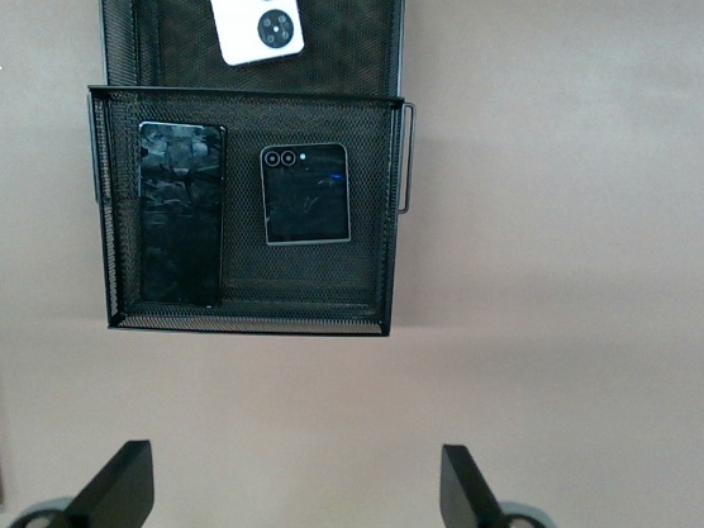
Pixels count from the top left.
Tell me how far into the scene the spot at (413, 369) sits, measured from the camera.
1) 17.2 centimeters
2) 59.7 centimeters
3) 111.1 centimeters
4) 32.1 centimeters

2) 59.7 centimeters

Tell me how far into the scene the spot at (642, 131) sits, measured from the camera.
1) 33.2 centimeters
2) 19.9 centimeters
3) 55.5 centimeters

3) 55.5 centimeters

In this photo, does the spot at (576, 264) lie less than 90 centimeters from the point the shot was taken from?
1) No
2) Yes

2) Yes

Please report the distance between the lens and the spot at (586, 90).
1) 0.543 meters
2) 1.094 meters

1) 0.543 meters

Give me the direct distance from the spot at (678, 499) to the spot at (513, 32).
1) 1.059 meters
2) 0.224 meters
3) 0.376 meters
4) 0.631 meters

4) 0.631 meters

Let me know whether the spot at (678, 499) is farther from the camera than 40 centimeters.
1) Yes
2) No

1) Yes

